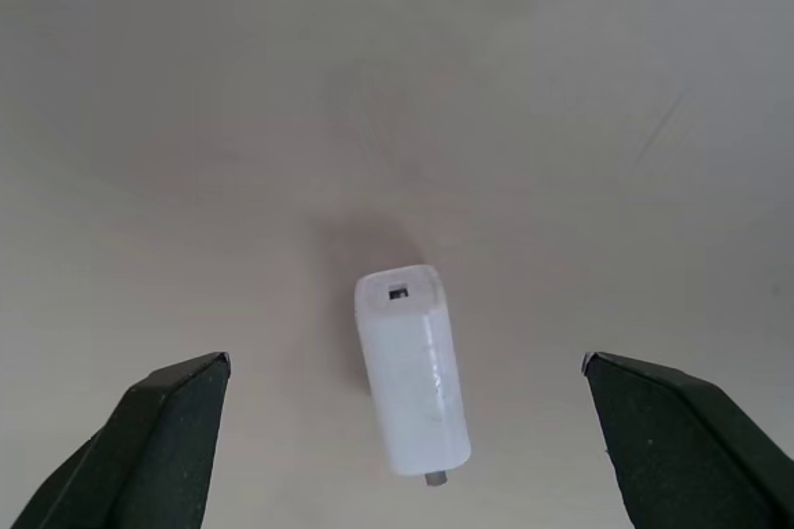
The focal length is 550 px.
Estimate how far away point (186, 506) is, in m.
0.078
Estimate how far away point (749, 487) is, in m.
0.062
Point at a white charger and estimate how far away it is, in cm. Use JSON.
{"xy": [410, 373], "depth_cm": 13.6}
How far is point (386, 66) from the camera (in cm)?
12.8
